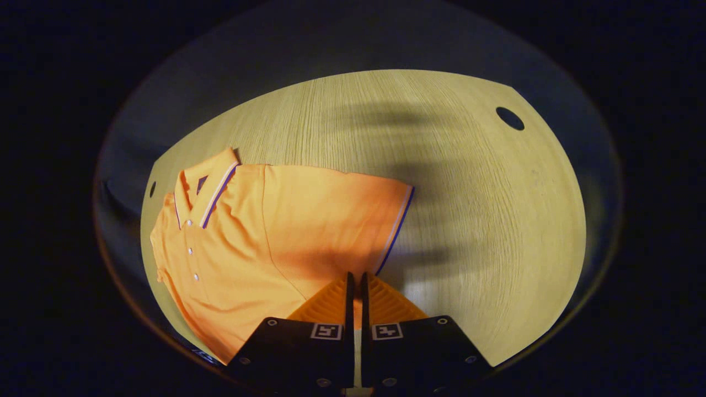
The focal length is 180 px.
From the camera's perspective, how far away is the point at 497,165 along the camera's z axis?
134 mm

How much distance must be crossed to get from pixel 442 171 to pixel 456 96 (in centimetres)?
14.4

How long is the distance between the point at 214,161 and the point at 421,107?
0.285 metres

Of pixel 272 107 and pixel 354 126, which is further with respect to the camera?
pixel 272 107

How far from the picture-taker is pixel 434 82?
0.178 meters

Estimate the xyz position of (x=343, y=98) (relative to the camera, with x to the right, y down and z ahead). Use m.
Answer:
(-0.014, -0.152, 0.189)

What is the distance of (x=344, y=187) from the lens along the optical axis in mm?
160

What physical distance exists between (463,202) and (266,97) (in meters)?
0.333

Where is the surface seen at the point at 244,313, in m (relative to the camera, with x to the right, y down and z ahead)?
(-0.124, 0.142, 0.134)

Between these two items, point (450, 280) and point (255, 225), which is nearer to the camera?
point (450, 280)

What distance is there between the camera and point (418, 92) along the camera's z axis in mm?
173

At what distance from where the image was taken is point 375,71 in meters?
0.198

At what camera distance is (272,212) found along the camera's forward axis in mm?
164

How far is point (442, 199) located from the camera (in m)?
0.139

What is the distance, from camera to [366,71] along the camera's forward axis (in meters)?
0.200

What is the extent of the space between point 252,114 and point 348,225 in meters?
0.251

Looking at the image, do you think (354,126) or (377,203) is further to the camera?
(354,126)

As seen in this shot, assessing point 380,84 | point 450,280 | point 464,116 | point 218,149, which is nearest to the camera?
point 450,280

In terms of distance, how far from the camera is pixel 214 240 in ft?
0.525

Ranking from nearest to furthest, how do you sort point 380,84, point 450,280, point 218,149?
point 450,280 → point 380,84 → point 218,149

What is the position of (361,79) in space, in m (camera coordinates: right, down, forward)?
(0.011, -0.201, 0.194)

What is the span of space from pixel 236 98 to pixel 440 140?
35.1cm

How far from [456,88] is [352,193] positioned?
23.5cm
